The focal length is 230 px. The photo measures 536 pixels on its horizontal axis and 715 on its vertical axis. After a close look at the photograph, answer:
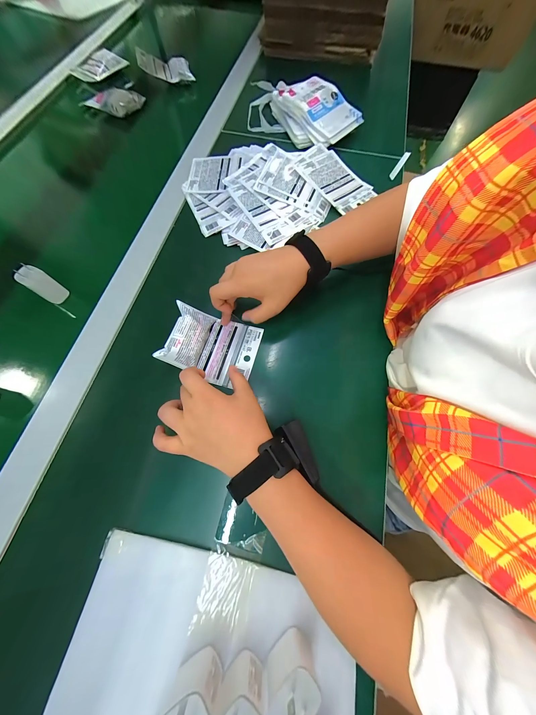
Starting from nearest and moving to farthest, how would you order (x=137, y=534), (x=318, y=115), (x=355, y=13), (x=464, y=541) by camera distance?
1. (x=464, y=541)
2. (x=137, y=534)
3. (x=318, y=115)
4. (x=355, y=13)

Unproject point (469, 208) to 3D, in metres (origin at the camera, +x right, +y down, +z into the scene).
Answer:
(0.162, -0.119, 0.186)

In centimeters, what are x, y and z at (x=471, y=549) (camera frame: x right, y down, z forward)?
(13.8, 13.0, 15.7)

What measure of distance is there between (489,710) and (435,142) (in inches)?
104.31

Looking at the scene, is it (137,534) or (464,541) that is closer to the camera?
(464,541)

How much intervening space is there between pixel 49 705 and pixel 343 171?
2.670 ft

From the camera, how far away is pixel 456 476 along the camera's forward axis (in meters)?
0.168

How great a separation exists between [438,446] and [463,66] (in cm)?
256.3

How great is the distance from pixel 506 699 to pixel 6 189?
186.8 cm

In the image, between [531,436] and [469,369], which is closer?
[531,436]

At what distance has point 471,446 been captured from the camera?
6.48 inches

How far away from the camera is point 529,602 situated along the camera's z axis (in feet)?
0.422

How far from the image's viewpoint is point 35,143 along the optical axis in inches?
34.69

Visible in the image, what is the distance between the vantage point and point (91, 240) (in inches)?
55.34

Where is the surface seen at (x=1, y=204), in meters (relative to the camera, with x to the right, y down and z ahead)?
(-1.258, -0.720, 1.094)

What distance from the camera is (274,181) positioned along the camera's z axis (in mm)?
421

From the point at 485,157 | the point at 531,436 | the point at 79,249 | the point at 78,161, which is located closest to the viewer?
the point at 531,436

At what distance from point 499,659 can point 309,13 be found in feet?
3.569

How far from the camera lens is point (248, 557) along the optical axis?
253mm

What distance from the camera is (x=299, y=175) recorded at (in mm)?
429

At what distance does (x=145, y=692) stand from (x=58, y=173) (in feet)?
5.233

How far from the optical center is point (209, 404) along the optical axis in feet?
0.799
